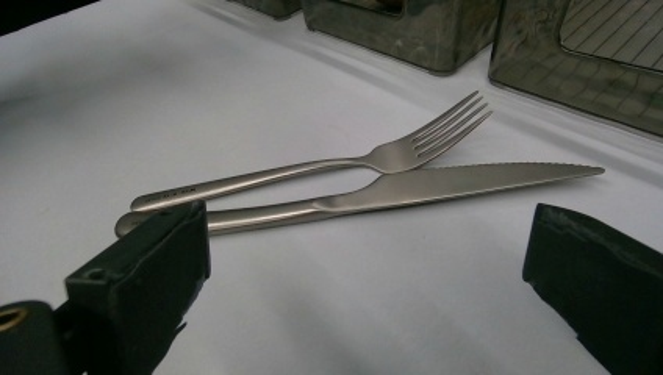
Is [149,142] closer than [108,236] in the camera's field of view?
No

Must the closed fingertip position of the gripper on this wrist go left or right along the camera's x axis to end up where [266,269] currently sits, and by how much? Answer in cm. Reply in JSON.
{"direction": "left", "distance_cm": 3.7}

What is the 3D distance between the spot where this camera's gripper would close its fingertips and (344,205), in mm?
49

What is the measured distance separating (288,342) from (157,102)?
0.712ft

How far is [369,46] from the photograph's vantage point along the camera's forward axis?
0.826 feet

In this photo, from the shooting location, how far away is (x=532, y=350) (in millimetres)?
113

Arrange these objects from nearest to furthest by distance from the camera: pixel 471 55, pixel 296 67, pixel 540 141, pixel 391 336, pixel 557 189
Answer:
pixel 391 336
pixel 557 189
pixel 540 141
pixel 471 55
pixel 296 67

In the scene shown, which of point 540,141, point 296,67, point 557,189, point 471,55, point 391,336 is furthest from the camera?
point 296,67

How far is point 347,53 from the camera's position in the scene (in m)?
0.26

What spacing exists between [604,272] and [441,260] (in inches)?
2.83

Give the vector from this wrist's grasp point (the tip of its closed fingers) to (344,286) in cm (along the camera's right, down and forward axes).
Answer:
(-0.3, 3.4, 2.7)

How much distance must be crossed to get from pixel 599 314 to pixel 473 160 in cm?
10.9

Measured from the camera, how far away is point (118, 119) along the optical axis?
0.26 metres

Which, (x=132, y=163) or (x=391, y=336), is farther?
(x=132, y=163)

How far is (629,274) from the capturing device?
64 millimetres

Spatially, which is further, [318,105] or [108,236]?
[318,105]

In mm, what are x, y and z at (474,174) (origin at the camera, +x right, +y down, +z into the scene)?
(67, -6, 159)

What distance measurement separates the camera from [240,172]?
0.19 meters

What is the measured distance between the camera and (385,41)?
238 millimetres

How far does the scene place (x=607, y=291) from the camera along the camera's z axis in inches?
2.69

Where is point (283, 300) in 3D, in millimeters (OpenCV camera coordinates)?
(-19, 47, 139)

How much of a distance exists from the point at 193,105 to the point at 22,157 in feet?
0.42

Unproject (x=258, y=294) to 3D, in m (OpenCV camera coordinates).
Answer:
(-0.030, 0.045, 0.143)

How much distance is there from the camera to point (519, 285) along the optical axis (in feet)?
0.42

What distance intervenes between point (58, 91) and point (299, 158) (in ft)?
0.86

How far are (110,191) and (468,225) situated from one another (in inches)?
7.89

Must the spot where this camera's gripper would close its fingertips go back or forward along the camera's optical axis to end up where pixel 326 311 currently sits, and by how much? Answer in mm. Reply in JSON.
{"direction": "forward", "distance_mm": 21}
